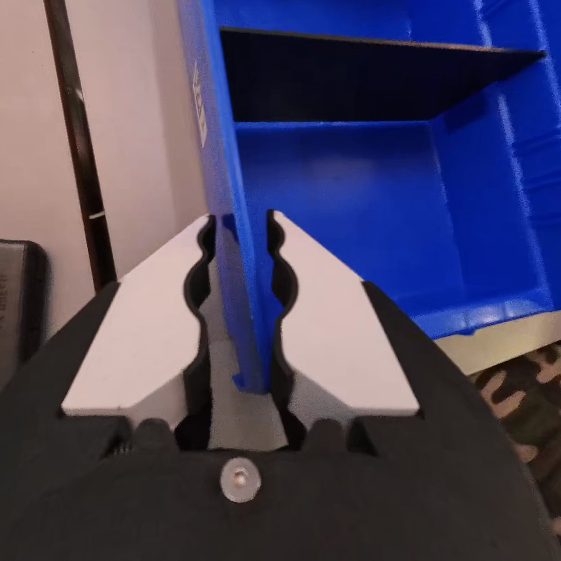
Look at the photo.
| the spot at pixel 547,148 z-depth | 0.196 m |
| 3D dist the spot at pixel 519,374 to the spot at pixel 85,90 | 0.417 m |
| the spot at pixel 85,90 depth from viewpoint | 0.172 m |
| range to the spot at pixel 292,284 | 0.097 m |
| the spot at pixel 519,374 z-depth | 0.339 m |
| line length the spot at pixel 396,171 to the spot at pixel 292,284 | 0.181 m |
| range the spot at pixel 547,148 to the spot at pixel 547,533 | 0.209 m |
